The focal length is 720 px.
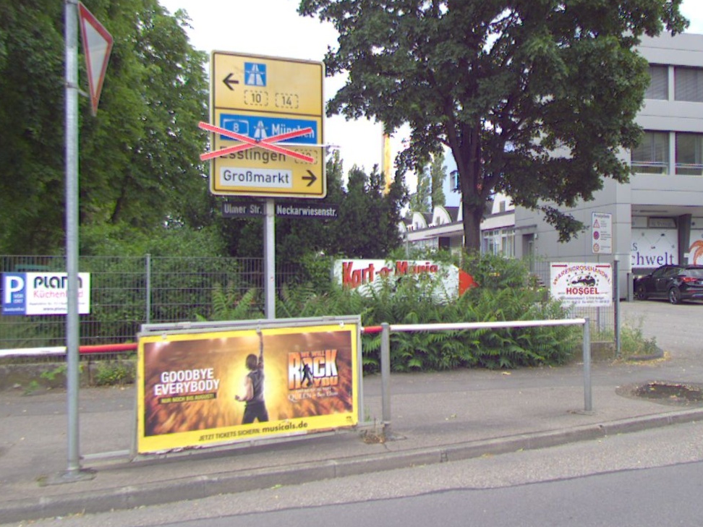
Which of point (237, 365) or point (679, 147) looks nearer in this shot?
point (237, 365)

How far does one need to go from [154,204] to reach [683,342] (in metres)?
24.8

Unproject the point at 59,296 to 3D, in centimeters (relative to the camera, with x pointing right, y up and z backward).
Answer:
(-366, -39, -918)

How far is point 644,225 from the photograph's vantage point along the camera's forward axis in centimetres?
3673

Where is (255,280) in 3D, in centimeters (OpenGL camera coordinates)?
(-137, -23, -1037)

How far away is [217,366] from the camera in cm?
563

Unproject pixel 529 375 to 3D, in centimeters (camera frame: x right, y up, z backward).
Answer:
(244, -149, -981)

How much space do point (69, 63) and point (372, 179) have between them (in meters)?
6.42

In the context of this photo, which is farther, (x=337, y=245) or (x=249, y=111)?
(x=337, y=245)

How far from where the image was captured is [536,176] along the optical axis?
1286 cm

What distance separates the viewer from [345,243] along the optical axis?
10574mm

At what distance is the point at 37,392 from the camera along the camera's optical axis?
8596 mm

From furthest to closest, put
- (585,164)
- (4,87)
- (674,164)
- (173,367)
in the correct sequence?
(674,164) → (585,164) → (4,87) → (173,367)

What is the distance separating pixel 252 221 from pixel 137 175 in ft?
78.0

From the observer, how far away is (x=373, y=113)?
13.3m

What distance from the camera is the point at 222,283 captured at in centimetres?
995

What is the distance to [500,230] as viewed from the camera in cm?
5156

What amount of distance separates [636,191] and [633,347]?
22697mm

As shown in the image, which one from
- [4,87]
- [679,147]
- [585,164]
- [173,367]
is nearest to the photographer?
[173,367]

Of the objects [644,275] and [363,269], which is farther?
[644,275]

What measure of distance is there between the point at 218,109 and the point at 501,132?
243 inches

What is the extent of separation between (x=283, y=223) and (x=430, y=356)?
274cm

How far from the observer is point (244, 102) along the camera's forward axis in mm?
9089
